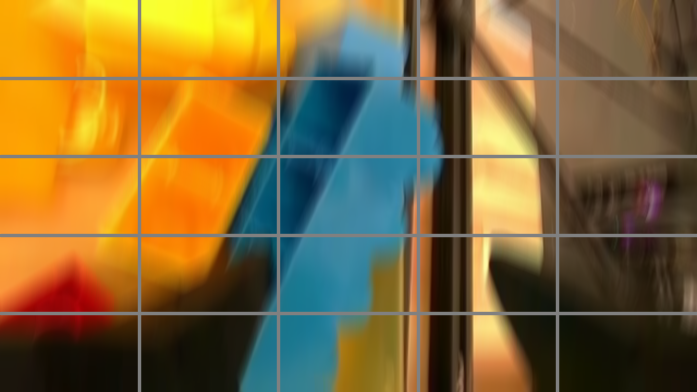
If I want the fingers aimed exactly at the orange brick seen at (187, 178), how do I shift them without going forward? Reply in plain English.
2.6 inches left and 0.8 inches up.
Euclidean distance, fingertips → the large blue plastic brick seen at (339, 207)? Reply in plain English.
Approximately 0.9 inches.
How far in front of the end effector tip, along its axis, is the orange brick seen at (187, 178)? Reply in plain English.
0.8 inches.
